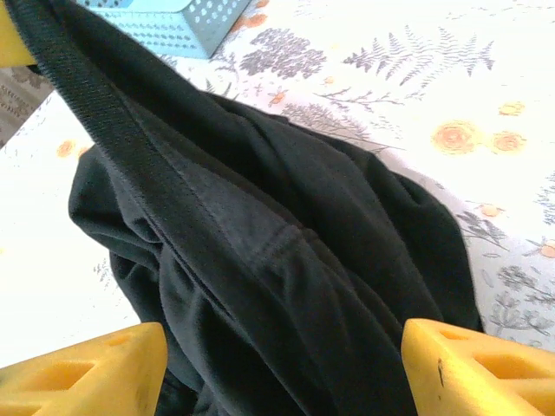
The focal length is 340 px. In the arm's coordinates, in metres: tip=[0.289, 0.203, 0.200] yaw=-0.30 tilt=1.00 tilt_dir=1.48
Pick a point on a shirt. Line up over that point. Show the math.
Shirt: pixel (130, 147)
Where the gripper would land: (359, 377)
Gap right in the image ~ -0.052 m
Gap up in the image ~ 0.067 m
Image right, in the arm's axes = (cos(yaw), sin(yaw)) = (cos(-0.30), sin(-0.30)) = (0.955, -0.296)
Image up, in the arm's axes = (-sin(yaw), cos(yaw)) = (0.296, 0.955)
Move = gap right * image right + gap up * image up = -0.052 * (0.955, -0.296) + 0.067 * (0.296, 0.955) = (-0.030, 0.079) m
Goal = tip + move = (0.289, 0.203) + (-0.030, 0.079) = (0.259, 0.282) m
Distance to move = sqrt((-0.030)**2 + 0.079**2) = 0.085 m
Lined up to begin with (within 0.02 m)? 0.085 >= 0.02, so no
